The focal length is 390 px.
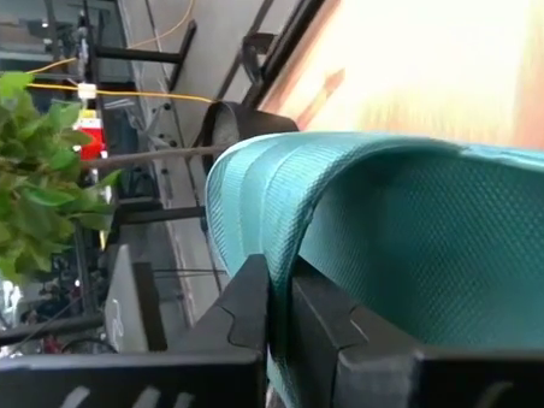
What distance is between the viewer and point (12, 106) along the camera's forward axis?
13.27 inches

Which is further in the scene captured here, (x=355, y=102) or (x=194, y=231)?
(x=194, y=231)

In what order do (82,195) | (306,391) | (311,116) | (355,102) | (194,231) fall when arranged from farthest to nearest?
(194,231) → (311,116) → (355,102) → (82,195) → (306,391)

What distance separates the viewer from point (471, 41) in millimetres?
314

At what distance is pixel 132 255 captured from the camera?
94.9cm

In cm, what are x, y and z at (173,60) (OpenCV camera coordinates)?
(-88.2, -128.4, 344.3)

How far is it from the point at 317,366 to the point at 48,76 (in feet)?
12.897

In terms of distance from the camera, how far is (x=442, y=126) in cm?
34.2

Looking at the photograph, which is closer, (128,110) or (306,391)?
(306,391)

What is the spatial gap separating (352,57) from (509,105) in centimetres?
17.7

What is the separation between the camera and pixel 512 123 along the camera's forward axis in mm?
294

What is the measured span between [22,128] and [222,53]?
2720 mm

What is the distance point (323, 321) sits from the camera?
68 mm

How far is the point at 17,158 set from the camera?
0.323 meters

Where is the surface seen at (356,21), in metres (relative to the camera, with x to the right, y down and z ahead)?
(0.087, -0.190, 0.411)

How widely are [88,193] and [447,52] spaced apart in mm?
346

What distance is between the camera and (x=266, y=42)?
0.552 metres

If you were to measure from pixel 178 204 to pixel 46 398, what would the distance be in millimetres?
3663

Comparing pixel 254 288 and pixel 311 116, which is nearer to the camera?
pixel 254 288

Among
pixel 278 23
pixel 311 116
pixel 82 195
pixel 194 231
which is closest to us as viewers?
pixel 82 195

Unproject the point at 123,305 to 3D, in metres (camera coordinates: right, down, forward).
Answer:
(-0.389, 0.264, 0.991)

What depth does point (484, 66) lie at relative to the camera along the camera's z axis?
30.7 centimetres

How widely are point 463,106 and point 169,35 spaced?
149.53 inches
